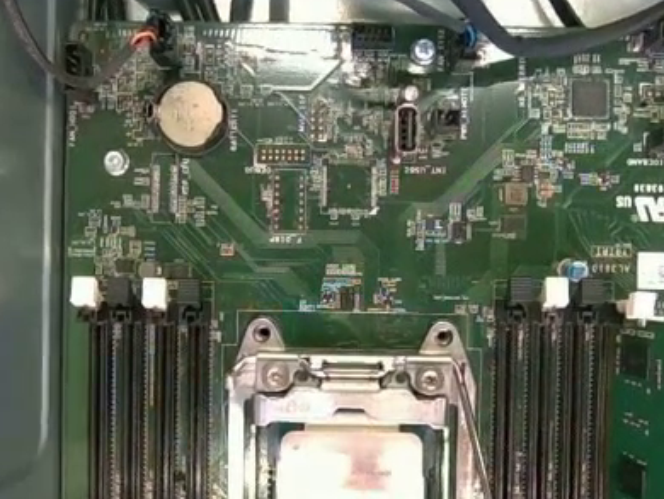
Tell me if the spot at (528, 96) is nearer to the camera than 300 mm. (Y/N)
=> Y
Please report the distance between the lens and the lowered cpu cover near (346, 375). Answer in a sentence.
=> Measured from the camera, the lowered cpu cover near (346, 375) is 202 mm away.
Compute the depth of the spot at (560, 7) in camera coordinates. Answer in a sentence.
=> In camera coordinates, the spot at (560, 7) has a depth of 216 mm.
Give the depth of the spot at (472, 50) relative to the camera. Answer in a sentence.
=> The estimated depth of the spot at (472, 50) from the camera is 198 mm.
I'd like the distance from the camera to the spot at (603, 315). Answer in a sentence.
=> Along the camera's viewing axis, the spot at (603, 315) is 201 mm out.
Looking at this photo, what's the depth of the spot at (152, 423)? Answer in a sentence.
=> The estimated depth of the spot at (152, 423) from the camera is 206 mm.
Q: distance between the lowered cpu cover near (346, 375) and the spot at (203, 329)? Answer in a sentence.
=> The estimated distance from the spot at (203, 329) to the lowered cpu cover near (346, 375) is 46 mm.
Distance of the spot at (276, 368) from the lens? Answer in a sentence.
=> The distance between the camera and the spot at (276, 368) comes out to 202 mm.
